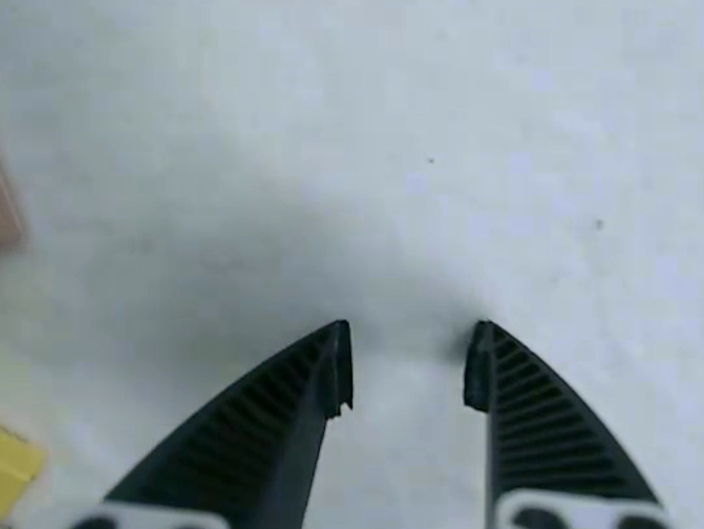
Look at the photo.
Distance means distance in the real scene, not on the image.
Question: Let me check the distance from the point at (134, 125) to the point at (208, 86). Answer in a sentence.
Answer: It's about 1.7 centimetres.

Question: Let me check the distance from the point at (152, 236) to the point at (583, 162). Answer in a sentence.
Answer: It's about 9.0 centimetres.

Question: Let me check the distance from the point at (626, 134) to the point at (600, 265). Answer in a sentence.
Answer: It's about 2.8 centimetres.

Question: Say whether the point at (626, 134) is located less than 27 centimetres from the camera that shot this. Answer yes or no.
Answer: yes

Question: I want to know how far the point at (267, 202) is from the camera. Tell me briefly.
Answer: About 12.1 centimetres.

